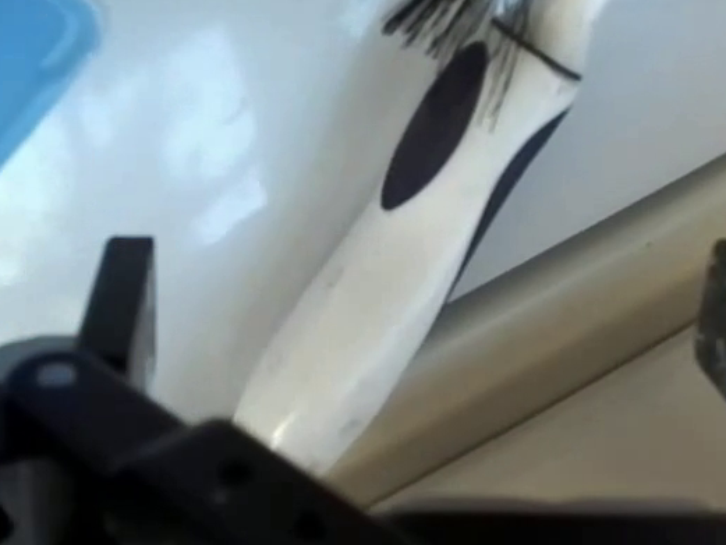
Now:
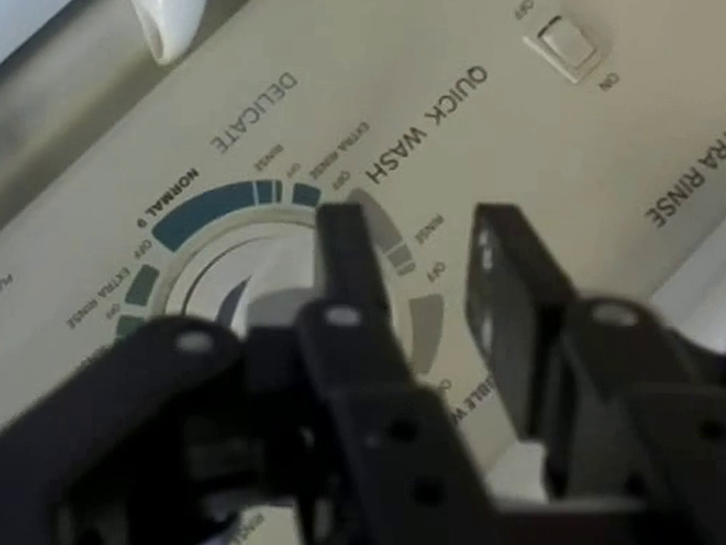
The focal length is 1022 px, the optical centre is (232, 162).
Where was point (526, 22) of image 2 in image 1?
out of view
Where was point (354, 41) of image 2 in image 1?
hidden
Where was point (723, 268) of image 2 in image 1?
out of view
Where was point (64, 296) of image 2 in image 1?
out of view
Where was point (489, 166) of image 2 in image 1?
out of view
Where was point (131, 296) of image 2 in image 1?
out of view
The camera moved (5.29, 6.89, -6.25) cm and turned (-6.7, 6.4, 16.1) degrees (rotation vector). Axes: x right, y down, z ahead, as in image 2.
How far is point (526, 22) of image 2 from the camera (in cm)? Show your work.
Match in image 1: out of view, so can't triangulate
Estimated depth ≈ 30.5 cm
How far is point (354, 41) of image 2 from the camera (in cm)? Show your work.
Match in image 1: hidden, so can't triangulate
Estimated depth ≈ 31.1 cm
